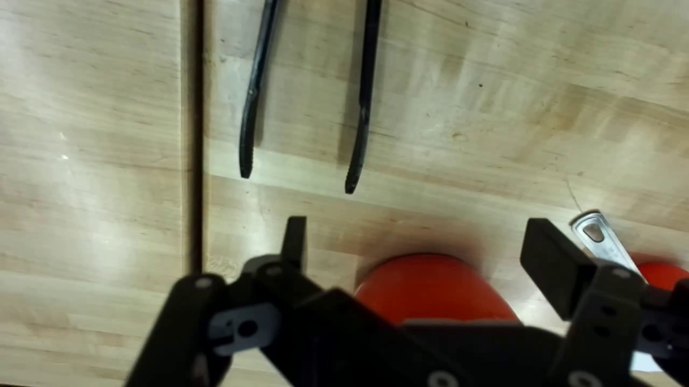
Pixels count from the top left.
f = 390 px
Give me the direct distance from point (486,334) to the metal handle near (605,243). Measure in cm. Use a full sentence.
The distance separating point (486,334) and the metal handle near (605,243) is roughly 22.2 centimetres.
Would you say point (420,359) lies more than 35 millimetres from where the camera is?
Yes
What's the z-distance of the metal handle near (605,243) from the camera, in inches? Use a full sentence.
From where the picture was taken, the metal handle near (605,243) is about 10.4 inches away.
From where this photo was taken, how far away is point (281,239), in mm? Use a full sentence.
The depth of point (281,239) is 285 millimetres.
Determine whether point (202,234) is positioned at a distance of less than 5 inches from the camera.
No
